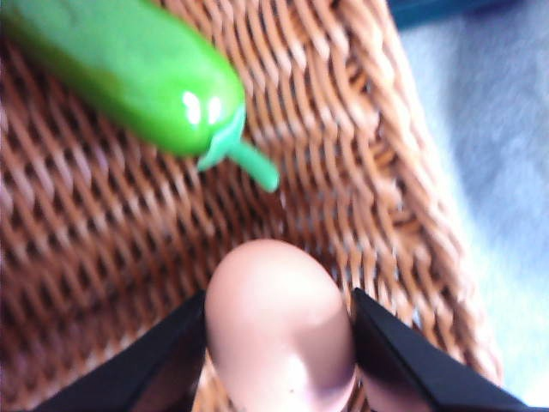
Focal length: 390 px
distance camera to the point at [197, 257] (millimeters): 133
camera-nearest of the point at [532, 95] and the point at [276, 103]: point at [276, 103]
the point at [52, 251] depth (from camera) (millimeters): 114
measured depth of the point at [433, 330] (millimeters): 124
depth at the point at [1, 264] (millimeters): 108
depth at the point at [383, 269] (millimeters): 125
